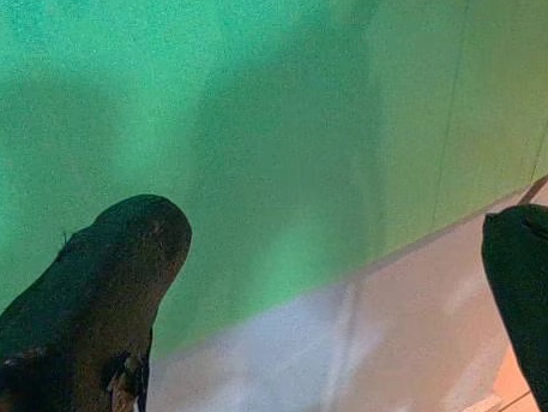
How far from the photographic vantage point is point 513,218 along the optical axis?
8.6cm

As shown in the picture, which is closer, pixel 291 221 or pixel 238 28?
pixel 238 28

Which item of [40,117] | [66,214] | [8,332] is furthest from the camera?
[66,214]

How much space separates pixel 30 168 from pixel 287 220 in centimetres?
16.1

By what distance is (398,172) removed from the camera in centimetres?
35.7

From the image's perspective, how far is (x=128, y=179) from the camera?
25.3cm

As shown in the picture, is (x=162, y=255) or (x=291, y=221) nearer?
(x=162, y=255)

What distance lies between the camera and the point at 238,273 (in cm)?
33.7

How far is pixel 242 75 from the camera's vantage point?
24.9 cm

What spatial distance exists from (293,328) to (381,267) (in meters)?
0.09

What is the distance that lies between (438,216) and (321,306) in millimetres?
127

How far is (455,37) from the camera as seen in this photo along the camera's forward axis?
0.30 meters

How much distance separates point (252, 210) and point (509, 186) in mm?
278

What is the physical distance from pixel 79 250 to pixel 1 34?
154 mm

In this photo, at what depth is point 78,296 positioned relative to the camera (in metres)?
0.07

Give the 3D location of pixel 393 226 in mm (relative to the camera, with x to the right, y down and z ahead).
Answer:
(98, 16, 397)

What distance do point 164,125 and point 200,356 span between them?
201mm

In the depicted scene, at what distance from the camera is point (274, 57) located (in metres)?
0.25

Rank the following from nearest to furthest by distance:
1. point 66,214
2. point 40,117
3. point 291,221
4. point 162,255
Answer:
point 162,255
point 40,117
point 66,214
point 291,221

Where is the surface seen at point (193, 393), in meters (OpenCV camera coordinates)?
(-0.064, 0.150, 0.402)

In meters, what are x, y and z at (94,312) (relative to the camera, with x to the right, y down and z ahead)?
(-0.024, 0.014, 0.067)

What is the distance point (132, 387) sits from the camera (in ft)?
0.25

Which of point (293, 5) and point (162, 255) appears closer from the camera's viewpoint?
point (162, 255)
